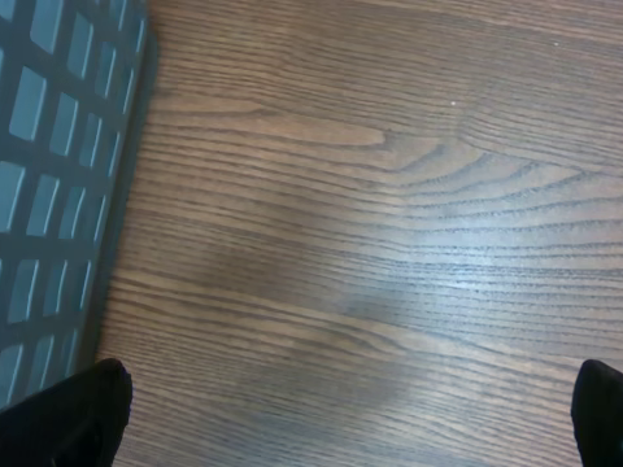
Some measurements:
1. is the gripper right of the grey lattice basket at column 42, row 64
yes
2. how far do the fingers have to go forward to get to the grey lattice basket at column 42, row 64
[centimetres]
Still 10.4 centimetres.
